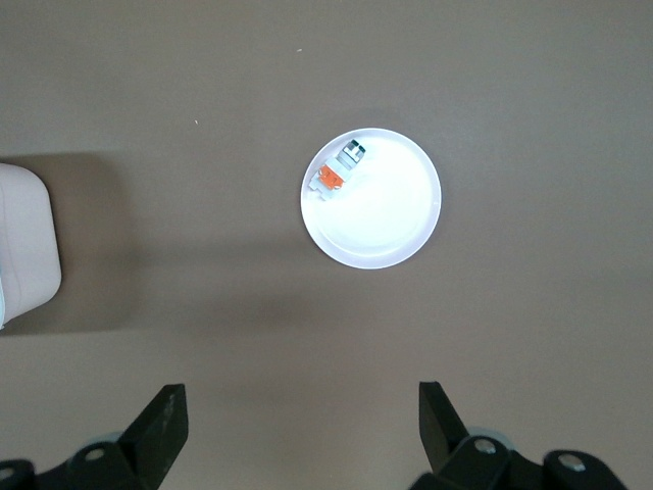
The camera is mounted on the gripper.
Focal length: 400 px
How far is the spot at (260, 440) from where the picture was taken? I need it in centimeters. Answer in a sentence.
The distance from the camera to the spot at (260, 440) is 59.2 centimeters.
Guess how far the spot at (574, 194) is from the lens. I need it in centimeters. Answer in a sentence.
The range from the camera to the spot at (574, 194) is 52.4 centimeters.
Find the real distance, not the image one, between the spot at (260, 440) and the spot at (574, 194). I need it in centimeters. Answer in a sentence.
The 3D distance between the spot at (260, 440) and the spot at (574, 194) comes to 56.8 centimeters.
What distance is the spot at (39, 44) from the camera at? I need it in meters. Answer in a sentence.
In this image, the depth of the spot at (39, 44) is roughly 0.526 meters.
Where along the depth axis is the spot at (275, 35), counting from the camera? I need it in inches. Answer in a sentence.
The distance from the camera to the spot at (275, 35) is 20.2 inches.
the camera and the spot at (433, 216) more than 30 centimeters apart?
yep
